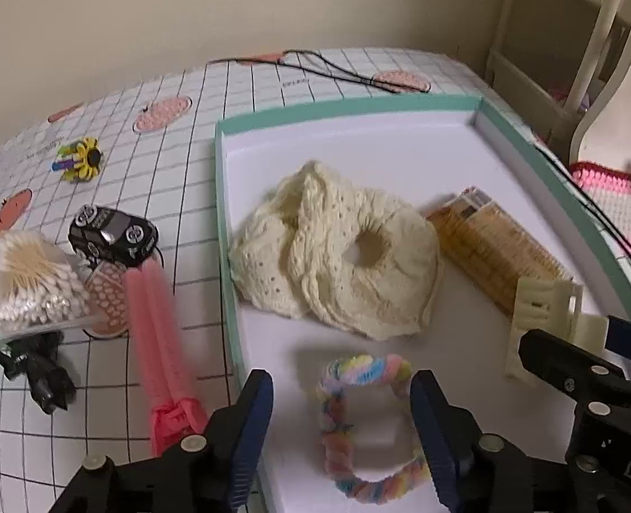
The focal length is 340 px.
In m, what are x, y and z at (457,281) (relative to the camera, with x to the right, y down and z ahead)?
(0.080, 0.013, 0.182)

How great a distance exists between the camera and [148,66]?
399 millimetres

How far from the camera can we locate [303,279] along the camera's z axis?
0.474 ft

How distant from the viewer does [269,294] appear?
0.499 feet

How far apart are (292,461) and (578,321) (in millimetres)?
155

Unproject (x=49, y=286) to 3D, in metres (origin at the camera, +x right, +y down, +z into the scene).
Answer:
(-0.154, 0.012, 0.154)

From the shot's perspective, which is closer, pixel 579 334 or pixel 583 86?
pixel 579 334

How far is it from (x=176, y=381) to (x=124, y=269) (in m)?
0.101

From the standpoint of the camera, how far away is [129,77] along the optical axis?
402 millimetres

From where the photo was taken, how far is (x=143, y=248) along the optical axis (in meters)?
0.193

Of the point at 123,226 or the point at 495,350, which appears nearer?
the point at 495,350

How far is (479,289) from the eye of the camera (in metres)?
0.178

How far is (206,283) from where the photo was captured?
0.191m

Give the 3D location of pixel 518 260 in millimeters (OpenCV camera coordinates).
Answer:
(108, 0, 161)

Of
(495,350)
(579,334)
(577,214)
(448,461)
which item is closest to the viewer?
(448,461)

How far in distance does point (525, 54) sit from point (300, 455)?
622mm

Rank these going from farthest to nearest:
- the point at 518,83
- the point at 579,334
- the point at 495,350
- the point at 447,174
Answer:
the point at 518,83 → the point at 447,174 → the point at 495,350 → the point at 579,334

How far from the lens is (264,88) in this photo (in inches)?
13.14

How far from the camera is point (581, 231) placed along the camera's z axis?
18.4cm

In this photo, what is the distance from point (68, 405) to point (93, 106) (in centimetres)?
38.9

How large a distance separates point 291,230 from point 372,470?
11.7 centimetres

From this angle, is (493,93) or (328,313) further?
(493,93)

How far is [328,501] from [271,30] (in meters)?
0.509
